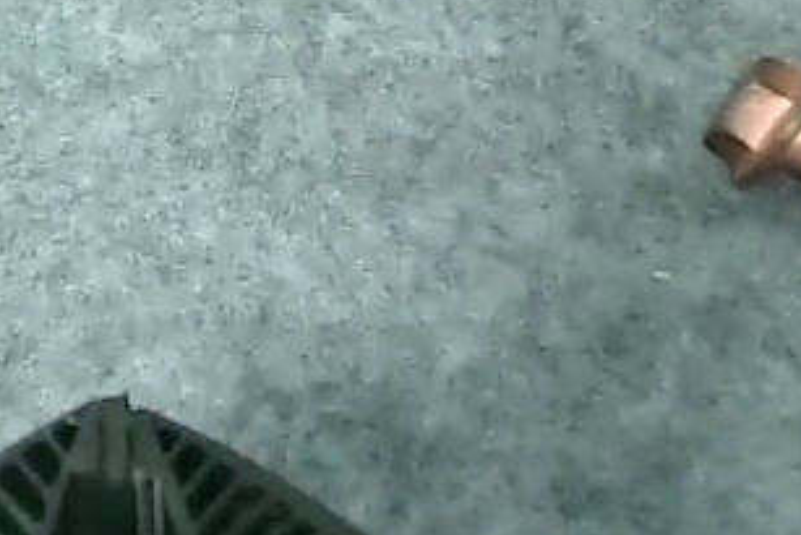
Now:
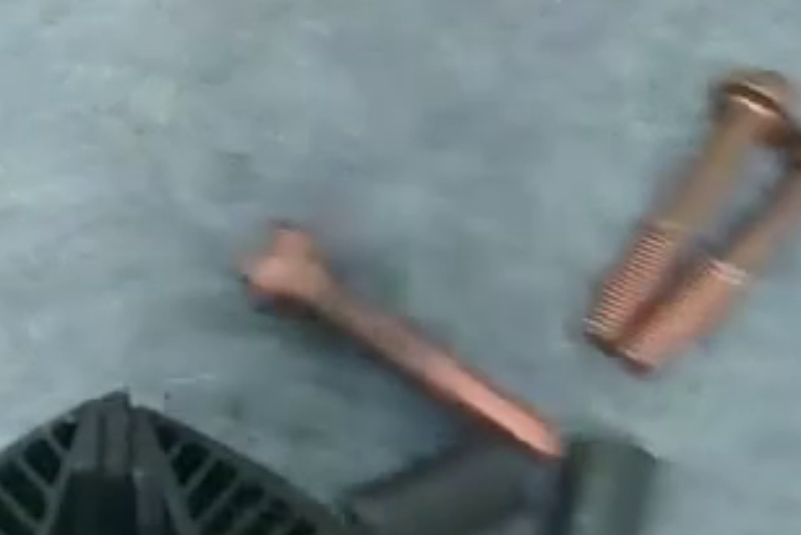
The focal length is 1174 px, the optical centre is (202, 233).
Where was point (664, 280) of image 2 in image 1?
out of view
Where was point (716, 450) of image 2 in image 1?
out of view
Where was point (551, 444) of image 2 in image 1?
out of view
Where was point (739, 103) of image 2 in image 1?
out of view
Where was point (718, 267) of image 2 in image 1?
out of view
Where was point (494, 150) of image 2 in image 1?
out of view
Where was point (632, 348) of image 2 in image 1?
out of view
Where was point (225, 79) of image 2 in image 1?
out of view
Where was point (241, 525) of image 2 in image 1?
on the gripper
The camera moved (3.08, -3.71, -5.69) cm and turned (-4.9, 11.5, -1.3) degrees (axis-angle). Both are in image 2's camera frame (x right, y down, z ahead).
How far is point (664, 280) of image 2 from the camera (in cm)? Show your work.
Match in image 1: out of view, so can't triangulate
Depth: about 25.4 cm
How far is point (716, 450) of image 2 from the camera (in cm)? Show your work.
Match in image 1: out of view, so can't triangulate
Depth: about 25.1 cm
